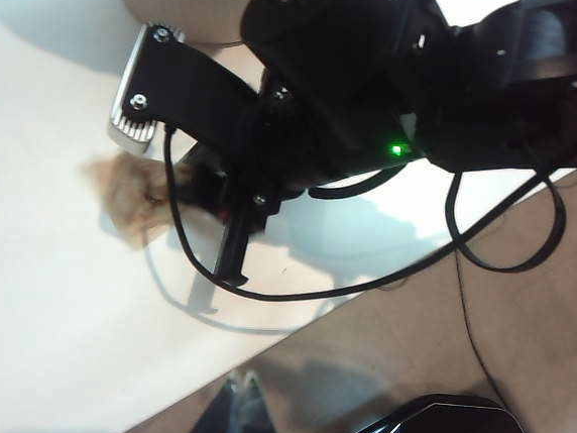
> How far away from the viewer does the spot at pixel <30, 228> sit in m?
0.359m
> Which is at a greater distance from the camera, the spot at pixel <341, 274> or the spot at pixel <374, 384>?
The spot at pixel <374, 384>
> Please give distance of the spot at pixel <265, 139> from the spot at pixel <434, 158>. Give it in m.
0.094m
